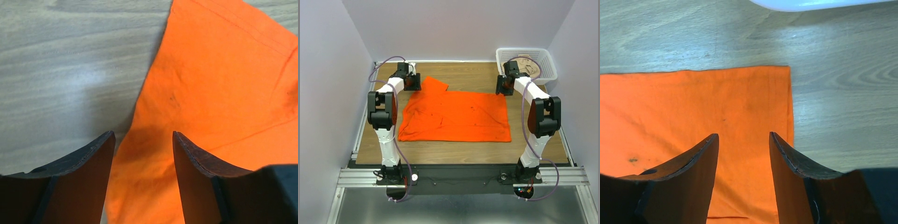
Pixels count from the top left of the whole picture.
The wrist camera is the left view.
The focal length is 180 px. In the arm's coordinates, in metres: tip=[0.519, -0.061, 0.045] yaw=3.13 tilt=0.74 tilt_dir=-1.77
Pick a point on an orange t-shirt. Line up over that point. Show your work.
Orange t-shirt: pixel (223, 84)
Going straight down, the gripper lands at: (140, 128)
Offset right in the image ≈ 0.083 m
Offset up in the image ≈ 0.040 m
Image right, in the arm's axes = (cos(yaw), sin(yaw)) = (cos(3.13), sin(3.13)) = (-1.000, 0.012)
Image up, in the arm's axes = (-sin(yaw), cos(yaw)) = (-0.012, -1.000)
Move = offset right * image right + offset up * image up = 0.083 * (-1.000, 0.012) + 0.040 * (-0.012, -1.000) = (-0.083, -0.039) m
Target = tip + move = (0.519, -0.061) + (-0.083, -0.039) = (0.436, -0.100) m
Distance to move = sqrt((-0.083)^2 + (-0.039)^2) = 0.092 m
Lined up before moving (within 0.02 m)? 0.092 >= 0.02, so no
